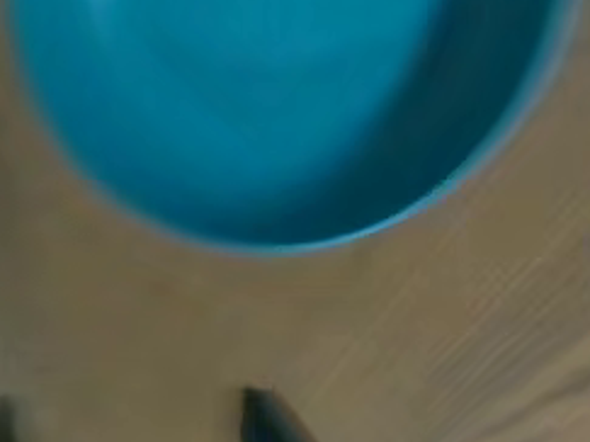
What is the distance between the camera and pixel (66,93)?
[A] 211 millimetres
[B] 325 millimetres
B
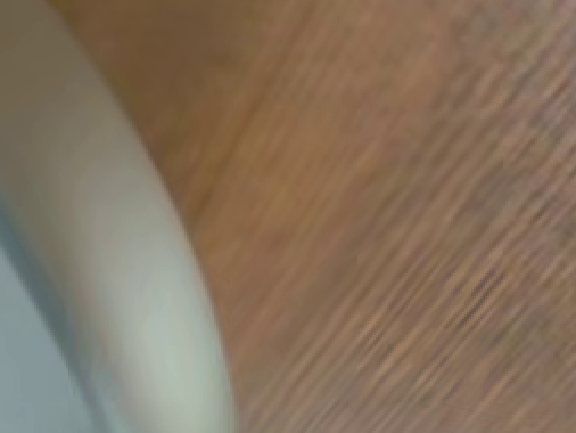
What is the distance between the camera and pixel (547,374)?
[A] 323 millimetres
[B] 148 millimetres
B
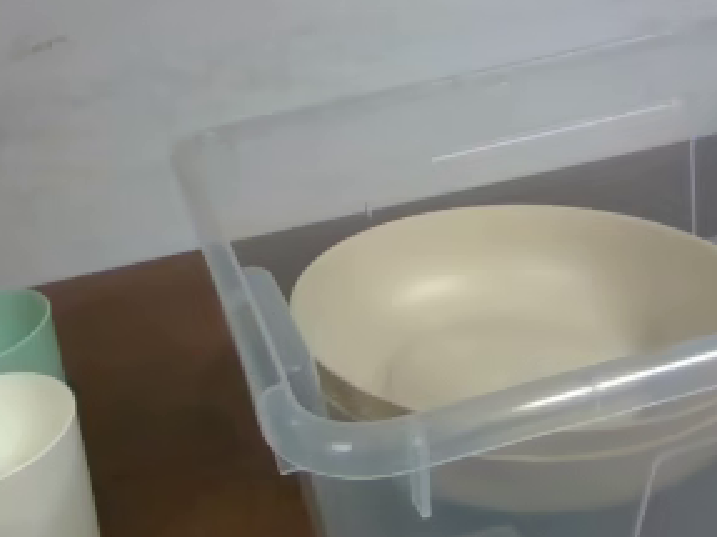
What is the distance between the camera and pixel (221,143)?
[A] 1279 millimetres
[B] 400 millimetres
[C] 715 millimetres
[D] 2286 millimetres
B
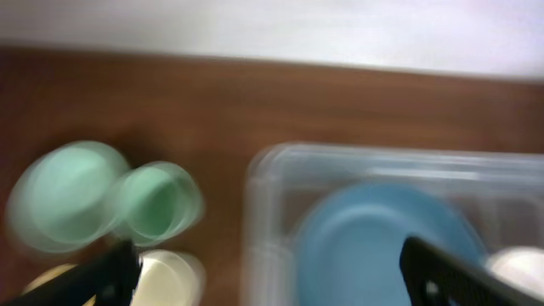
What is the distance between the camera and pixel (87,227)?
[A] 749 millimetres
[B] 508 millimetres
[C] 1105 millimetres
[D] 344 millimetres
D
